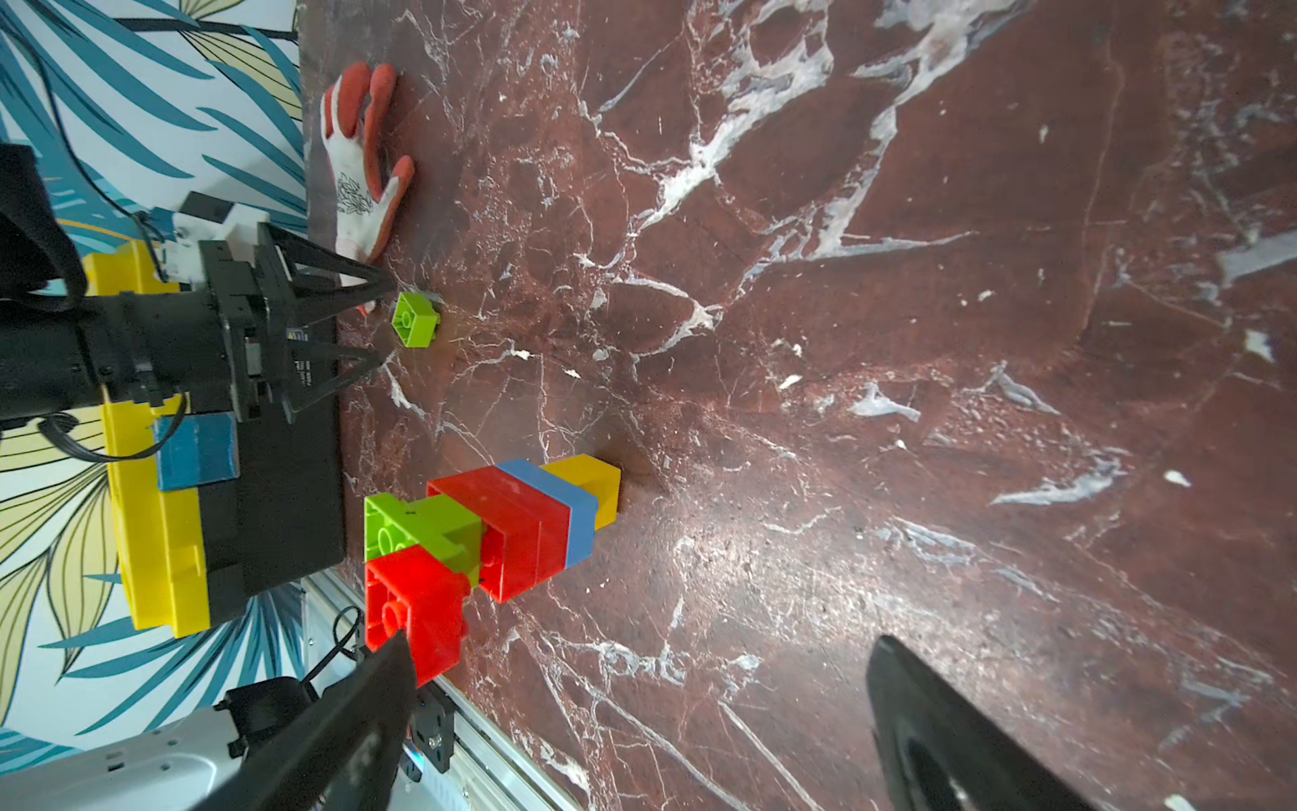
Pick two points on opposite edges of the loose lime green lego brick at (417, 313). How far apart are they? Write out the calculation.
Physical size: about 4.3 cm
Opposite edges: (409, 347), (422, 295)
Size in pixels = sqrt((422 - 409)^2 + (347 - 295)^2) = 54 px
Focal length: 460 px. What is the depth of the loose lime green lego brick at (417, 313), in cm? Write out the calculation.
Depth = focal length * physical size / size in pixels = 460 * 4.3 / 54 = 36.6 cm
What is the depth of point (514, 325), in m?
0.33
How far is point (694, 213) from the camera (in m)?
0.24
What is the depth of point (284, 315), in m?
0.27
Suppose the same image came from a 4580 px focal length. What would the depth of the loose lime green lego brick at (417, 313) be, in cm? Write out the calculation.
Depth = focal length * physical size / size in pixels = 4580 * 4.3 / 54 = 364.7 cm
